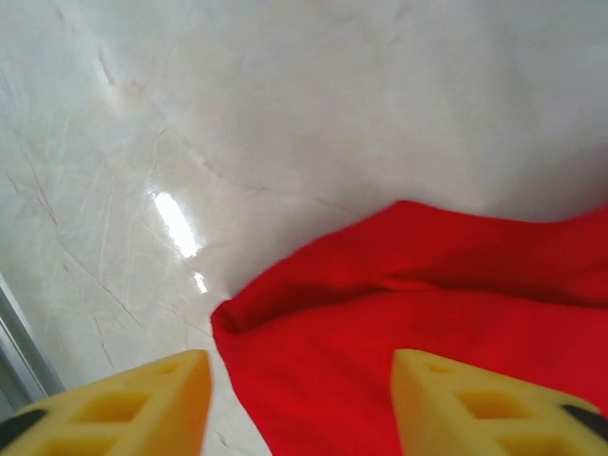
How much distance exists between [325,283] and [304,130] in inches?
2.19

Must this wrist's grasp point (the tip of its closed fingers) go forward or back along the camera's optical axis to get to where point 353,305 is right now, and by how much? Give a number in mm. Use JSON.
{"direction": "forward", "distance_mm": 44}

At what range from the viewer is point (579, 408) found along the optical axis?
63 millimetres

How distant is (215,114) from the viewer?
132mm

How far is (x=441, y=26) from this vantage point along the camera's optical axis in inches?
4.80

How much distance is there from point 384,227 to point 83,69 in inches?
4.81

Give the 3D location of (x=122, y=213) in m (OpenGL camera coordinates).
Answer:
(-0.067, 0.006, -0.142)

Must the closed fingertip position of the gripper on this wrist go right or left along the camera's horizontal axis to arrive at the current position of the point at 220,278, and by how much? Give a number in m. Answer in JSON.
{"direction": "left", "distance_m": 0.031}

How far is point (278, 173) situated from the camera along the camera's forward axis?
0.14m

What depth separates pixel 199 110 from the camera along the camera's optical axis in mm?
133

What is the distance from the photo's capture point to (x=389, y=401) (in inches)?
5.64

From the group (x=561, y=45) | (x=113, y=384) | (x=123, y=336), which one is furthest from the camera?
(x=123, y=336)

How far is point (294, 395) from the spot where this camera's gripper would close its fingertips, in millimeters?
60

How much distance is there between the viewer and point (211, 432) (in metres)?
0.16

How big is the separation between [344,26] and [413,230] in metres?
0.07

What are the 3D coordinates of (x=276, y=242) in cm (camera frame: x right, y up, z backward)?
(-0.8, -0.5, -14.0)

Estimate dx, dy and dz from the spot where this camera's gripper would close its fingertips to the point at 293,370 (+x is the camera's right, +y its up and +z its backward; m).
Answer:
(-0.003, -0.019, -0.049)

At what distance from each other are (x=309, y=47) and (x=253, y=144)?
0.04m

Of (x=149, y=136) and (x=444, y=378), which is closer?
(x=444, y=378)

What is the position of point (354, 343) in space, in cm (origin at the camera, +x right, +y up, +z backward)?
(2.1, -4.2, -13.9)

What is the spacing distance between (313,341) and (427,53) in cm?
10.9

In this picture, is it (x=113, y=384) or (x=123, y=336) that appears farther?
(x=123, y=336)

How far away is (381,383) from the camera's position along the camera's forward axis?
0.465 ft

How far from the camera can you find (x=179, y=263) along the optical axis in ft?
0.47

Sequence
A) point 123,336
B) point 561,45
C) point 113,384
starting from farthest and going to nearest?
point 123,336 > point 561,45 > point 113,384

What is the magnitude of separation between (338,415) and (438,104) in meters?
0.12

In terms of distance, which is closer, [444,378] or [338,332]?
[444,378]
